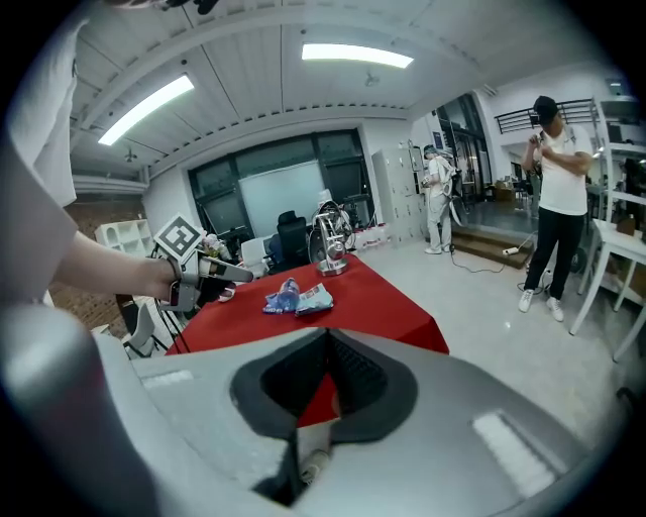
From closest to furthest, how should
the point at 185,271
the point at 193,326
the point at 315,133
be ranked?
1. the point at 185,271
2. the point at 193,326
3. the point at 315,133

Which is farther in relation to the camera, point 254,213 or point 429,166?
point 254,213

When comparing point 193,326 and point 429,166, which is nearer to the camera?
point 193,326

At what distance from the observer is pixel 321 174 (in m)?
2.85

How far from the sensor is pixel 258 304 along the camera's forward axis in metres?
0.54

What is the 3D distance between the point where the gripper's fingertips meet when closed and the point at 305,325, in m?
0.31

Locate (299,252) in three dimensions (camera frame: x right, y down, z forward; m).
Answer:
(-0.359, -0.024, 1.952)

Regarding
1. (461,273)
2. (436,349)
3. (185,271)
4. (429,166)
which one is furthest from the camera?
(429,166)

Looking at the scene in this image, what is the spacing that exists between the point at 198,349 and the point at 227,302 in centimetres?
28.6

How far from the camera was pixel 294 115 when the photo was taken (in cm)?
208.3

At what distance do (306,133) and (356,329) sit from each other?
342.9 centimetres

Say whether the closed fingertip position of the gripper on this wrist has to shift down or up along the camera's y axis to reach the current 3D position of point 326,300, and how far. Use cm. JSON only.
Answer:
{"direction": "down", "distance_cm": 8.4}

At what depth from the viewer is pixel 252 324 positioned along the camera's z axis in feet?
1.40

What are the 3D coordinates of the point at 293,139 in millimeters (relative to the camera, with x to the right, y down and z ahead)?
(-676, -2283, 2599)

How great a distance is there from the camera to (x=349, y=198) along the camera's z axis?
3.07 m

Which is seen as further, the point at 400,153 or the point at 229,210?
the point at 229,210

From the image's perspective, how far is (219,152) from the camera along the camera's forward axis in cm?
216.7

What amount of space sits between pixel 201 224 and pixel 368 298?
10.982ft

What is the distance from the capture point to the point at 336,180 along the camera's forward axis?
9.685 feet

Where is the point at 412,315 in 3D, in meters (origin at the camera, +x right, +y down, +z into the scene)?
(0.198, 0.142, 0.318)

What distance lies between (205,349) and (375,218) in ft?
10.79

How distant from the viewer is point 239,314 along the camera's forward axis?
496 mm

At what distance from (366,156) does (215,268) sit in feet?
10.98

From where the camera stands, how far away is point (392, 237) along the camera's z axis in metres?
2.81

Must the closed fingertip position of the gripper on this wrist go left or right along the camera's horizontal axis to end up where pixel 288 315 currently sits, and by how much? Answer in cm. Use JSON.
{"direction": "left", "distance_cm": 11.1}

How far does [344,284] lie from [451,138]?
18.191ft

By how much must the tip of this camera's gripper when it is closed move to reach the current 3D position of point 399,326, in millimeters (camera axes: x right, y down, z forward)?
(164, 105, 194)
